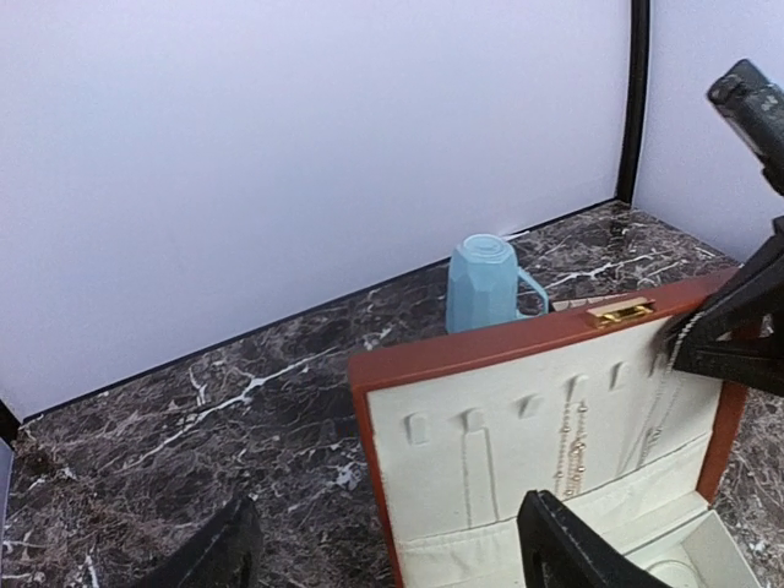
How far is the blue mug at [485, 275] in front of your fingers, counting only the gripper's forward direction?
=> The blue mug at [485, 275]: 32.1cm.
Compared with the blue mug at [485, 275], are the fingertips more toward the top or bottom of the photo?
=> The fingertips are closer to the bottom edge than the blue mug at [485, 275].
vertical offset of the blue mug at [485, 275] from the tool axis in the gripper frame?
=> It's 6.0cm down in the gripper's frame.
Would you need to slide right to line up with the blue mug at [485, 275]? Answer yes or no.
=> Yes.
